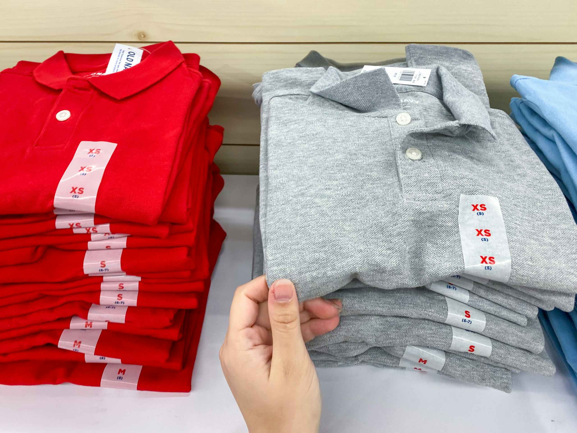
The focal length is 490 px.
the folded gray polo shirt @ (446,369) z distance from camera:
415 mm
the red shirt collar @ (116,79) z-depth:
447 mm
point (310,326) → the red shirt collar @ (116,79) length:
279 mm
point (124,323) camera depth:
418 mm
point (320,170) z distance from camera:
382 mm
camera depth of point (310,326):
394 mm
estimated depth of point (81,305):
418 mm
